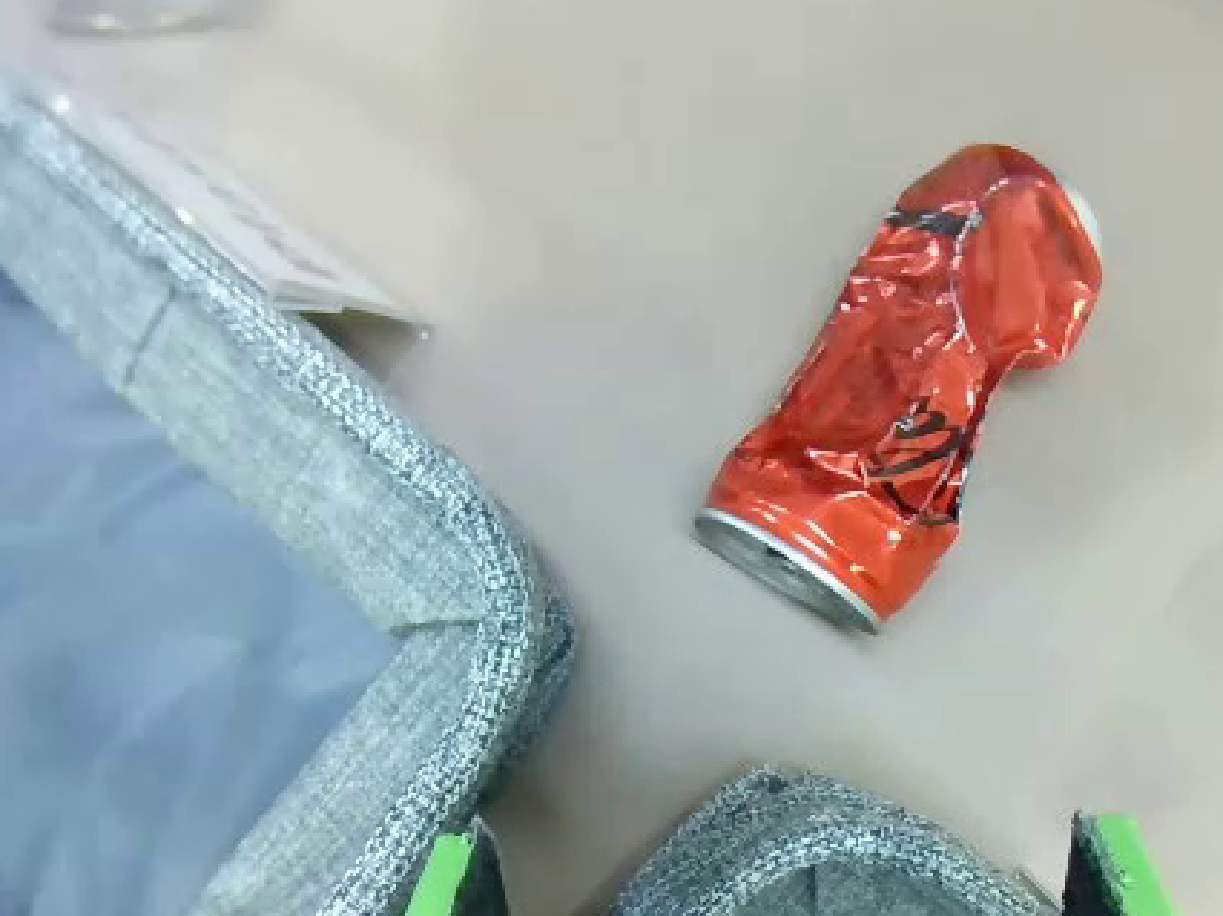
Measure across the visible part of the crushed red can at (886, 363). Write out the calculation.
Physical span ≈ 4.5 cm
Endpoints: (825, 323), (981, 425)
Span in pixels = √((981 − 825)² + (425 − 323)²) = 186 px
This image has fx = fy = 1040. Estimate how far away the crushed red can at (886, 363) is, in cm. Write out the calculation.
Distance = focal length × physical span / span in pixels = 1040 × 4.5 / 186 = 25.2 cm
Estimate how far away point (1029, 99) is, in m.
0.30
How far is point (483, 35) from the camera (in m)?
0.27
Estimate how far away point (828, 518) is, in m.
0.22
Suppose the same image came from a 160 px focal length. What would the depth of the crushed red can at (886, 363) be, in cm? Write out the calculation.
Distance = focal length × physical span / span in pixels = 160 × 4.5 / 186 = 3.9 cm
